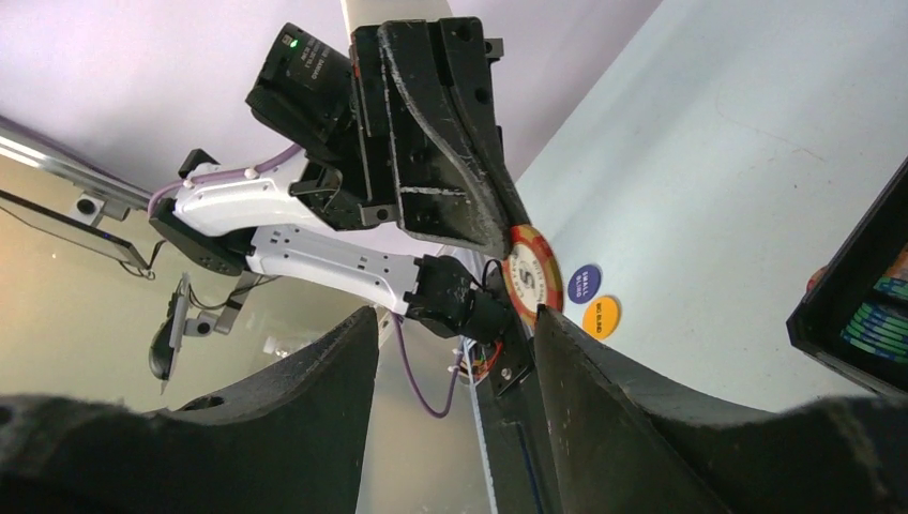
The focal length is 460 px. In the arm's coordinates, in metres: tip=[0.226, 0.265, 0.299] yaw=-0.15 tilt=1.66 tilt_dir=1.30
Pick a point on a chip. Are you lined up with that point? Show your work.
Chip: pixel (534, 284)
Spot straight below the gripper: (849, 508)
Offset right in the image ≈ 0.014 m, ignoring height (the point only appears left of the landing spot because of the viewpoint)
Offset up in the image ≈ 0.014 m
Image right, in the arm's axes = (cos(yaw), sin(yaw)) = (cos(-0.15), sin(-0.15)) = (0.989, -0.149)
Image up, in the arm's axes = (-sin(yaw), cos(yaw)) = (0.149, 0.989)
Move = offset right × image right + offset up × image up = 0.014 × (0.989, -0.149) + 0.014 × (0.149, 0.989) = (0.016, 0.012) m
Target = tip + move = (0.226, 0.265) + (0.016, 0.012) = (0.242, 0.277) m
Length of the move = √(0.016² + 0.012²) = 0.02000 m
Lined up (within 0.02 m)? 0.02000 ≥ 0.02, so no
